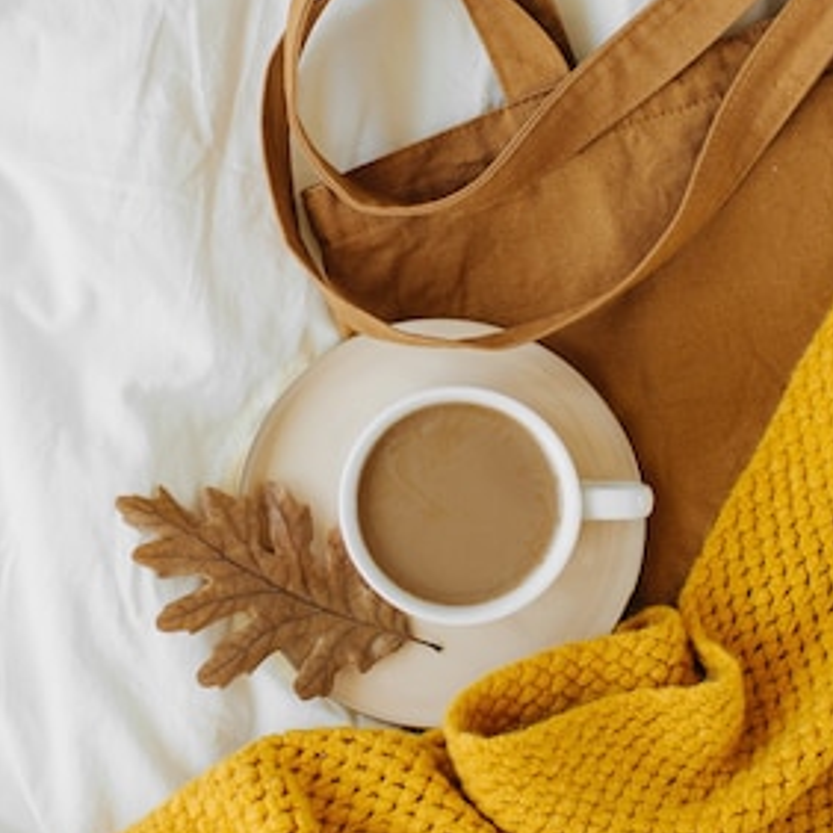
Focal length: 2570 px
### Estimate the true distance between the dried oak leaf at (264, 586) and the white saucer at (329, 441).
~0.062m

### Estimate the physical length of the dried oak leaf from the picture.
~0.115m

### Edge to edge, how wide is the white saucer?
~0.151m

### How broad is the white ceramic mug?
~0.116m

### In the real world, how wide is the dried oak leaf?
~0.075m

